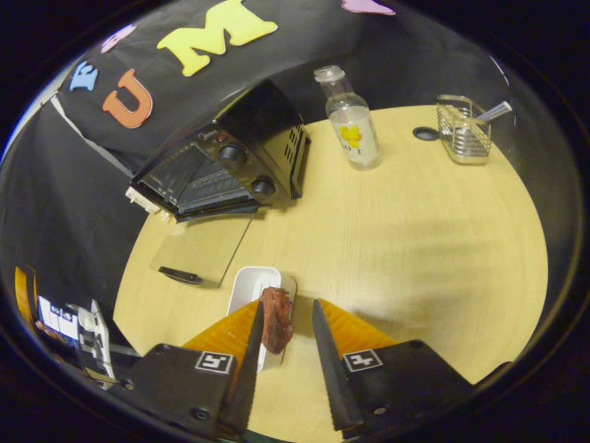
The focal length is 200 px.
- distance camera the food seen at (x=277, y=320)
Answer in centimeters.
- 13.2 centimeters
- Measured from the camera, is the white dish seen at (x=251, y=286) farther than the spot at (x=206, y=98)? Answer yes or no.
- no
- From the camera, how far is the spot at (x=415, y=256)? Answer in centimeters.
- 20.3 centimeters
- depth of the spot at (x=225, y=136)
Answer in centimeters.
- 21.0 centimeters
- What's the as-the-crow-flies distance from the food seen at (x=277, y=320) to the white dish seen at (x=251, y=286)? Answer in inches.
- 4.9 inches
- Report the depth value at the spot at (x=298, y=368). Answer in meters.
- 0.174 meters
